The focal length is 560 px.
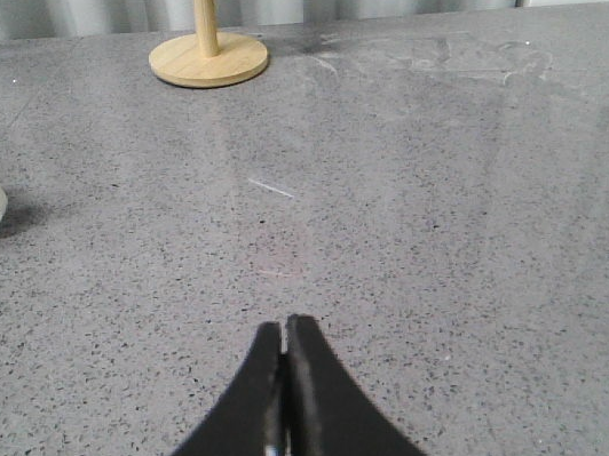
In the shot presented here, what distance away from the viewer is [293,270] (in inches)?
13.38

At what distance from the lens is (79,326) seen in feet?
1.013

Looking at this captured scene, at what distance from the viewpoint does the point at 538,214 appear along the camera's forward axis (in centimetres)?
37.8

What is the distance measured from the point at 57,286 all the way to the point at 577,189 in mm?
347

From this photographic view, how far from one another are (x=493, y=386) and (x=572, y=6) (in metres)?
0.616

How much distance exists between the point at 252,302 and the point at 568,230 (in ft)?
0.669

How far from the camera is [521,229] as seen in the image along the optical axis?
366mm

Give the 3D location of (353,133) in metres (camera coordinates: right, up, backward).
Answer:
(0.041, 0.080, -0.474)

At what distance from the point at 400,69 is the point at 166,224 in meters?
0.321

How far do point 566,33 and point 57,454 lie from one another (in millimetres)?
641

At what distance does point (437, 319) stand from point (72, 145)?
1.104 feet

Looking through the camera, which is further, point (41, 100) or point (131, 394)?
point (41, 100)

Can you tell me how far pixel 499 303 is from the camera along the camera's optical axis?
1.033 feet

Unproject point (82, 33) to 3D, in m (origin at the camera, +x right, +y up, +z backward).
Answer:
(-0.289, 0.254, -0.722)

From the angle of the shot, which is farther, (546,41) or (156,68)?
(546,41)

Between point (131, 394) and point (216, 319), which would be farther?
point (216, 319)

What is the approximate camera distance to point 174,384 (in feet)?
0.908

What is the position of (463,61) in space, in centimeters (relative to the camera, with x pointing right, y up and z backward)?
(16.4, 17.4, -59.0)

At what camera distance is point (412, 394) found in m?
0.270

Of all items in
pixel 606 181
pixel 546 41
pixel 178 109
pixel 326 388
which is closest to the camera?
pixel 326 388

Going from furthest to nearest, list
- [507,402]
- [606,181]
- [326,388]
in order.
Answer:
[606,181] → [507,402] → [326,388]

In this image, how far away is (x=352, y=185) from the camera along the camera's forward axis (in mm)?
411

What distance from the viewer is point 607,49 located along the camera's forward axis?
0.598 metres
